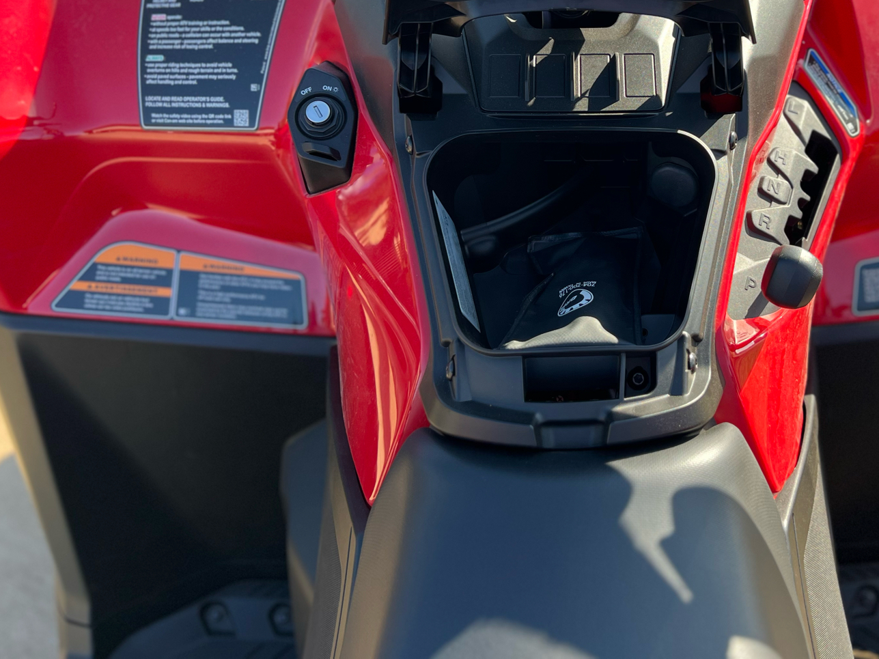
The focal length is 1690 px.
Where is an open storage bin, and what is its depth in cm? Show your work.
Pixel: (569, 234)
Opposite edges: (444, 242), (701, 229)
Apparent size = √((701 − 444)² + (242 − 229)²) = 257 px
Actual size ≈ 16.4 cm
Distance = focal length × actual size / apparent size = 1690 × 16.4 / 257 = 107.8 cm
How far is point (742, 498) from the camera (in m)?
0.94
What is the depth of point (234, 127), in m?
1.22
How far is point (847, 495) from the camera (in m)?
1.38
